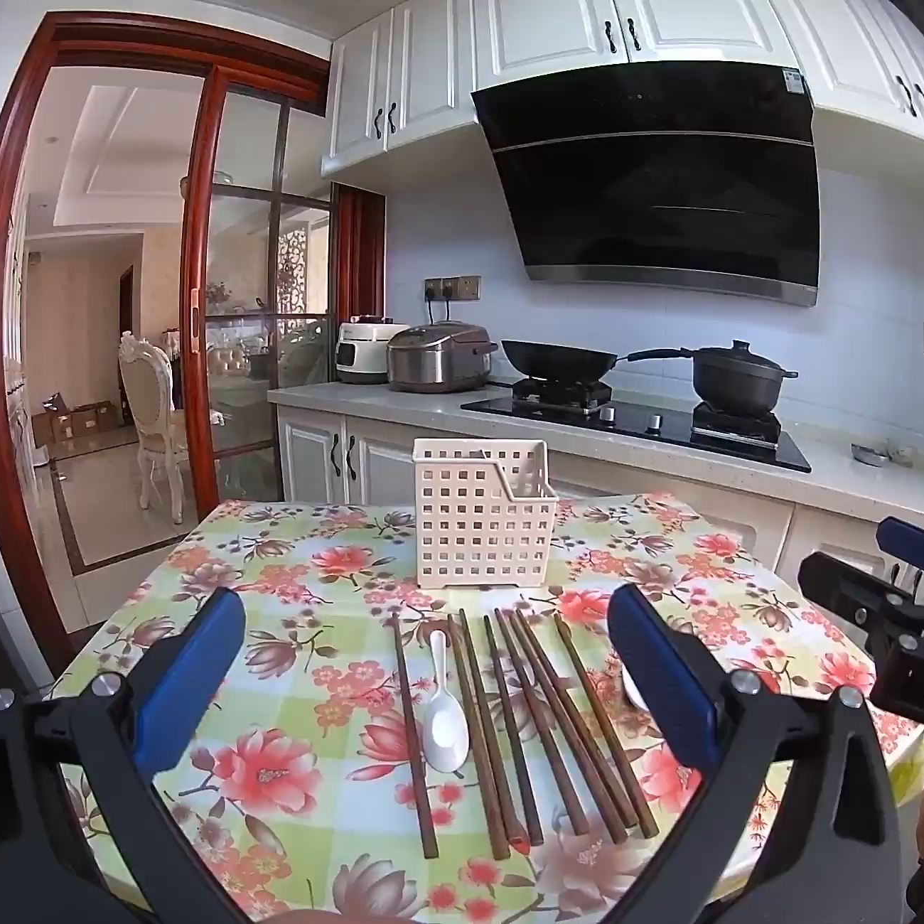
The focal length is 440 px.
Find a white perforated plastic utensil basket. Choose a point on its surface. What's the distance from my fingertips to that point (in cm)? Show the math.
Where the fingertips would meet: pixel (426, 581), depth ≈ 13.1 cm
White perforated plastic utensil basket: pixel (482, 512), depth ≈ 43.6 cm
Ahead = object depth - fingertip depth = 43.6 - 13.1 = 30.5 cm
Right of the fingertips ≈ 5.6 cm
Down from the fingertips ≈ 1.1 cm
Straight-line distance = √(ahead² + right² + down²) = √(30.5² + 5.6² + 1.1²) = 31.0 cm
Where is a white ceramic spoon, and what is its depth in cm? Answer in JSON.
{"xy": [447, 718], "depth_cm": 27.0}
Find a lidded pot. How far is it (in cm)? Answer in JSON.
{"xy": [738, 381], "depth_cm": 73.9}
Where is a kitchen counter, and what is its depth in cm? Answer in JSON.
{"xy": [571, 434], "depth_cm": 79.9}
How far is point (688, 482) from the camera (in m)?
0.683
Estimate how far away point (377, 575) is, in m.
0.492
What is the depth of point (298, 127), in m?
1.380
